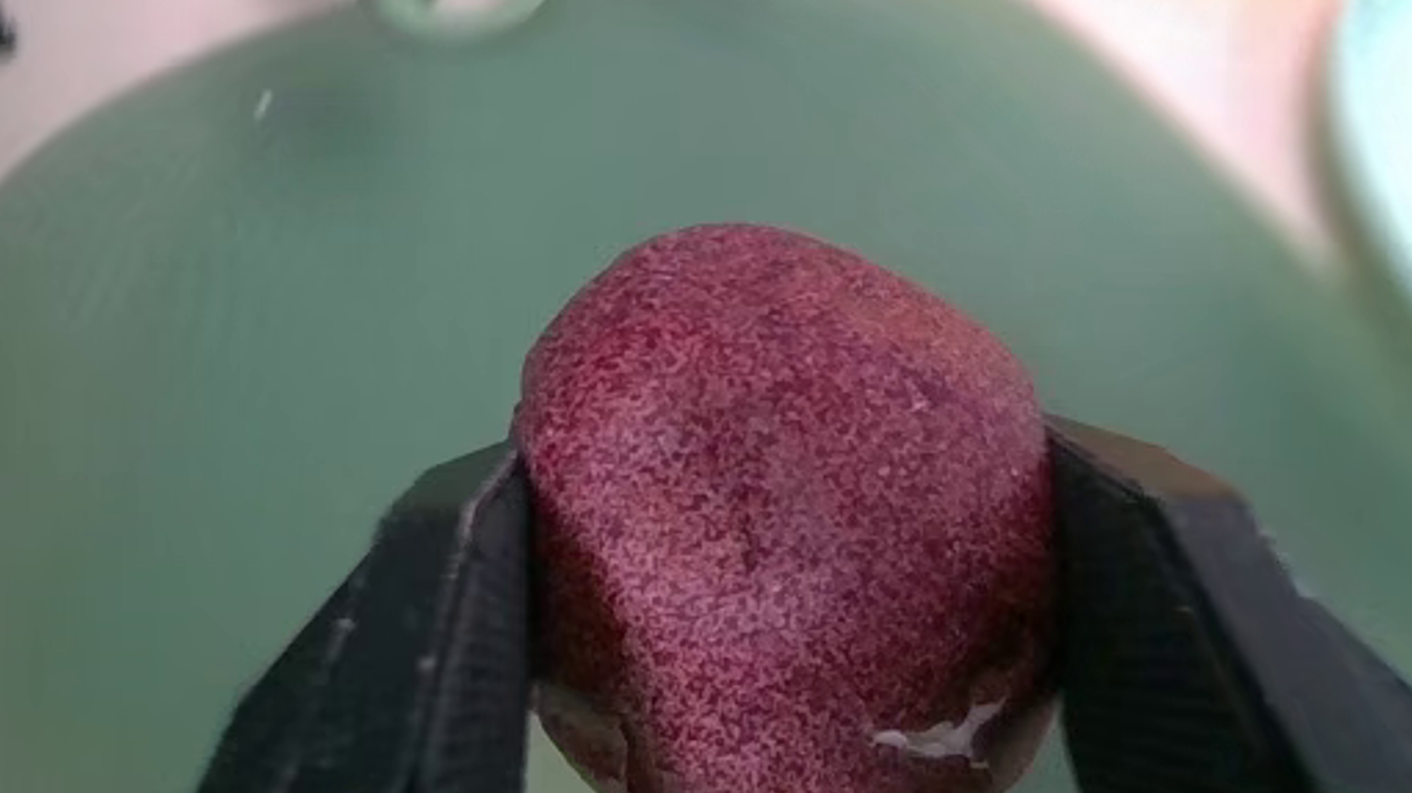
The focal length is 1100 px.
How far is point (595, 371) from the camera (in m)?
0.09
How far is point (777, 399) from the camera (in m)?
0.08
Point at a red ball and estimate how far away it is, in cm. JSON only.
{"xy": [786, 457], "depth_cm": 8.2}
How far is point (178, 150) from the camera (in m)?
0.19
